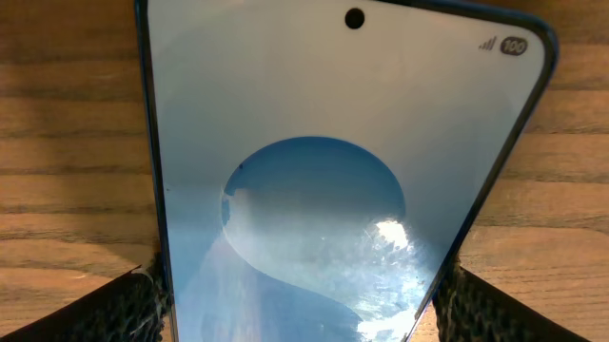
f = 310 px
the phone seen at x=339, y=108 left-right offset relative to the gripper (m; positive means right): +0.007
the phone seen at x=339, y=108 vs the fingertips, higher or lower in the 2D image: higher
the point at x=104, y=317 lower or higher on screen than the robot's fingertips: lower
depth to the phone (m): 0.062
